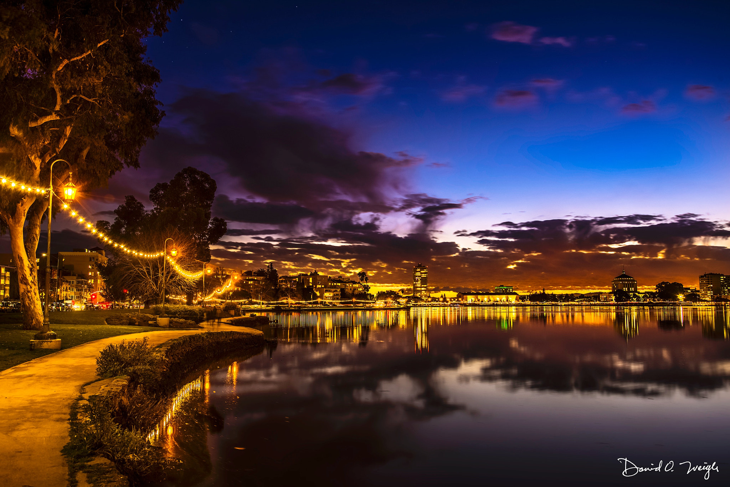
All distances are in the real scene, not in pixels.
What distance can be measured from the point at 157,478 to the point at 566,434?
472 inches

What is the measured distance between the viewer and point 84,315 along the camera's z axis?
145 feet

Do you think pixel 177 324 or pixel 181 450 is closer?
pixel 181 450

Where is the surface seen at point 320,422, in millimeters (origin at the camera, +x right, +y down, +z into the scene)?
(-1474, 5992, 16703)

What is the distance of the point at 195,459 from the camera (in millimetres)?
11945

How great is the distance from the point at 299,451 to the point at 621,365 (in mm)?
25918

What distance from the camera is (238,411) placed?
696 inches

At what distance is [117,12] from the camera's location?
22406mm

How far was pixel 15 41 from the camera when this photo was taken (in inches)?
752

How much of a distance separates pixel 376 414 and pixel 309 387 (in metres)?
6.05

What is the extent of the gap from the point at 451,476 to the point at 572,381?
16198 millimetres

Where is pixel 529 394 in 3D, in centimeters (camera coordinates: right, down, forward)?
(741, 677, 2245)

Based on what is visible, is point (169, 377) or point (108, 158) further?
point (108, 158)

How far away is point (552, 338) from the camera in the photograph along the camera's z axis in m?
53.6

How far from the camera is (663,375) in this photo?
27766 millimetres

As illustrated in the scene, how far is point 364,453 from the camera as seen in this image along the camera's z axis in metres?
13.6

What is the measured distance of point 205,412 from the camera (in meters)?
17.1

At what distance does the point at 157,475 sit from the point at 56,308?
2769 inches

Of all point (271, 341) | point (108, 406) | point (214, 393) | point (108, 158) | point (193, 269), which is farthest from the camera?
point (193, 269)

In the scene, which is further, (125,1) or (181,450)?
(125,1)

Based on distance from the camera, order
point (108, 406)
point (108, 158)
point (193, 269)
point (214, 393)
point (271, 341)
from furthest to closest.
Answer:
point (193, 269)
point (271, 341)
point (108, 158)
point (214, 393)
point (108, 406)

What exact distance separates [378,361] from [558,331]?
3928 centimetres

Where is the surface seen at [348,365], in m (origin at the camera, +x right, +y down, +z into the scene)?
(-1.07, 7.71, 31.55)
